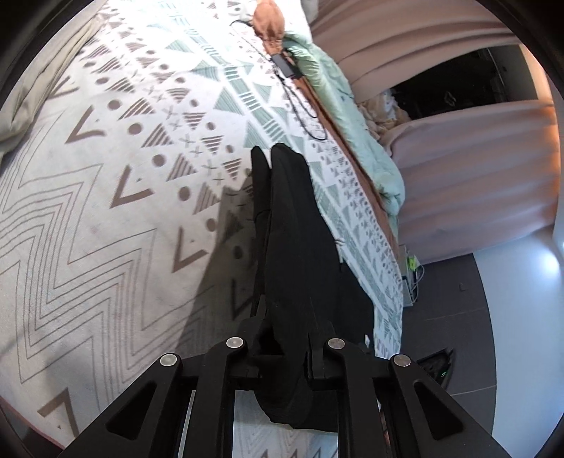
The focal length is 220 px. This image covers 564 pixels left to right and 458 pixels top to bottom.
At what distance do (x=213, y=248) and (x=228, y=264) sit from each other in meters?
0.025

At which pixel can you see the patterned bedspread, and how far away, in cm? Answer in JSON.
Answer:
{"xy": [105, 197], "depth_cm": 13.0}

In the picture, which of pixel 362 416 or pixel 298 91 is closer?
pixel 362 416

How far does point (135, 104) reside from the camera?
0.155m

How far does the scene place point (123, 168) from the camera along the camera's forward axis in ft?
0.478

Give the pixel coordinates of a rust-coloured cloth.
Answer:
(269, 21)

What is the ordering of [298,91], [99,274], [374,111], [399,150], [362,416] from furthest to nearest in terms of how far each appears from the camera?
1. [399,150]
2. [374,111]
3. [298,91]
4. [99,274]
5. [362,416]

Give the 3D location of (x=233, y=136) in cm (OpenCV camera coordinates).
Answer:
(-7.5, -16.1, 28.7)

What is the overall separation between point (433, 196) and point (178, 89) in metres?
1.788

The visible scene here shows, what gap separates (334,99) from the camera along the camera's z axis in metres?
0.763

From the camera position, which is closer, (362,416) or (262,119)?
(362,416)

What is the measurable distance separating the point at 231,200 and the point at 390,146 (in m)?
1.378

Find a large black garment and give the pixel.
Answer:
(300,225)

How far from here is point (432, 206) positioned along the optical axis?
1420 mm

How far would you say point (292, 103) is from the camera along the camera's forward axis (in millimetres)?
489

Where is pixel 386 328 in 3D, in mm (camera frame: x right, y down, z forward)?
(378, 302, 688)

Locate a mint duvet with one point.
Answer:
[335, 92]

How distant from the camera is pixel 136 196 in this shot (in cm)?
15.5

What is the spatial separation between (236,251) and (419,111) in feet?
6.639

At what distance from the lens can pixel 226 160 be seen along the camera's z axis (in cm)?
26.6

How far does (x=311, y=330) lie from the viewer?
91 mm
